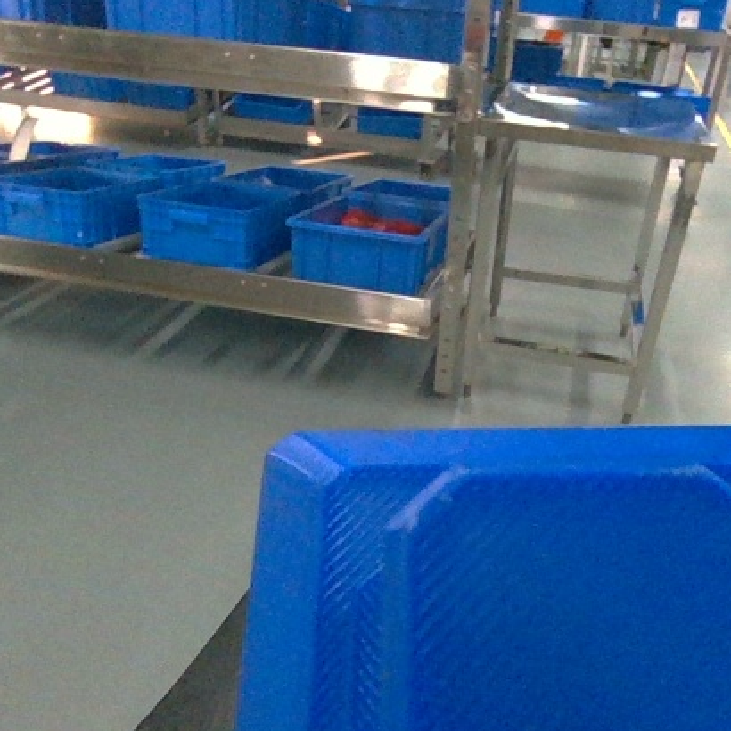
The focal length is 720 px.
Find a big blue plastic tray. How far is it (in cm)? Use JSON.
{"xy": [336, 254], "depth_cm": 181.5}
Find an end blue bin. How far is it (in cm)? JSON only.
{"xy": [79, 207], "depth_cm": 188.1}
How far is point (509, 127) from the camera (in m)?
1.683
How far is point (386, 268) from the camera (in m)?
1.807
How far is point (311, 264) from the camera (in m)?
1.843
